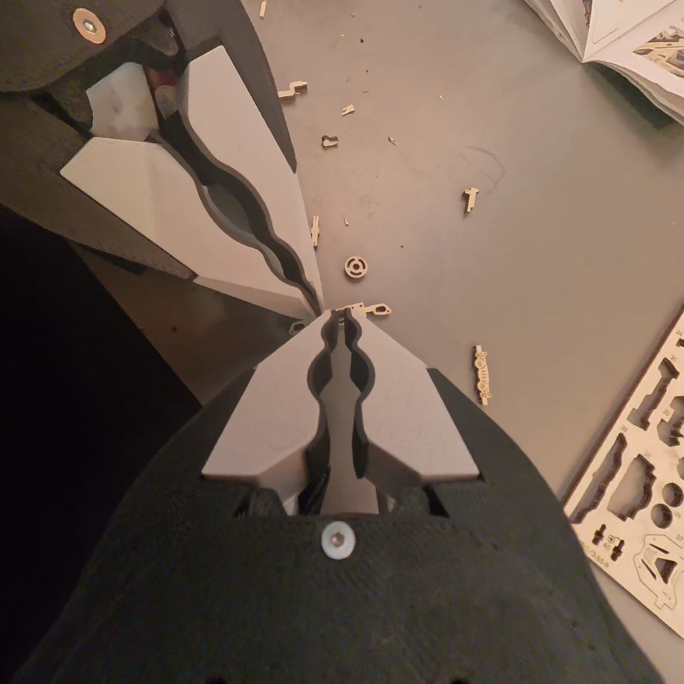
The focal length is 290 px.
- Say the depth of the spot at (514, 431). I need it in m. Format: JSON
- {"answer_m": 0.16}
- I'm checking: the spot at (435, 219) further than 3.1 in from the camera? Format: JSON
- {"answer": true}
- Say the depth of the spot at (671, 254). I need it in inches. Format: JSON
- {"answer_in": 7}
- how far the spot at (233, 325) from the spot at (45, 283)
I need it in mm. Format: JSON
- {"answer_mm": 98}
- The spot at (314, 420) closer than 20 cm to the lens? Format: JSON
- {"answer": true}
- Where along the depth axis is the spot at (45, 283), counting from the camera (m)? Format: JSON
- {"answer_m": 0.15}
